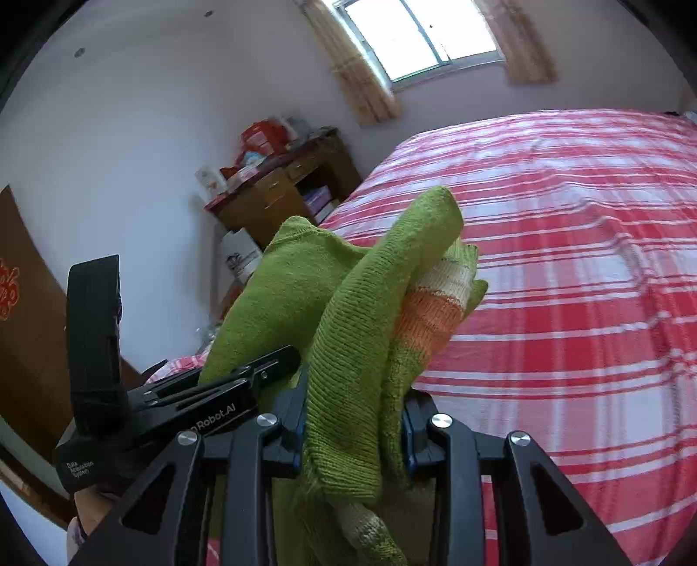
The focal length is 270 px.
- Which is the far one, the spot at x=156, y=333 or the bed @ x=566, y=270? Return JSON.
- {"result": "spot at x=156, y=333"}
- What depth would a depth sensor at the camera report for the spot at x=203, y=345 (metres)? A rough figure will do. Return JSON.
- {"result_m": 1.6}
